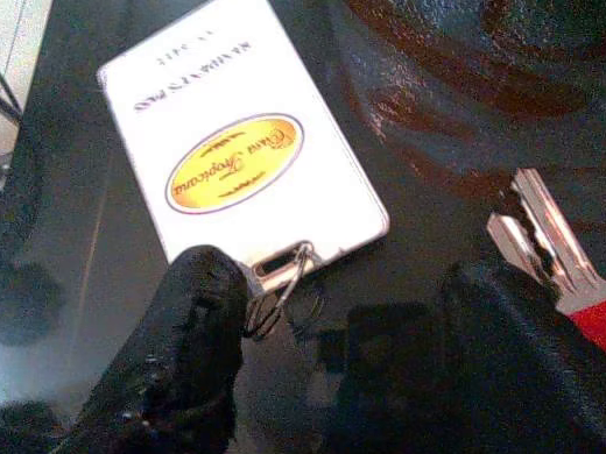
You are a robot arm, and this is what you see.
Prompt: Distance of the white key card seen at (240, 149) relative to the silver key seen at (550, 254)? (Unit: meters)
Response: 0.084 m

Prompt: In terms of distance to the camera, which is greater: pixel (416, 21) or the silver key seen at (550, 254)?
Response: Pixel (416, 21)

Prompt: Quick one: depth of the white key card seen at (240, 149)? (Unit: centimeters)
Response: 13.3 cm

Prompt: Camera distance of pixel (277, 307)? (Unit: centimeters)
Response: 12.1 cm

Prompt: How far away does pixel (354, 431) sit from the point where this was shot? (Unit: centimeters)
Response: 11.3 cm

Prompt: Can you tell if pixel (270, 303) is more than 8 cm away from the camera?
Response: Yes

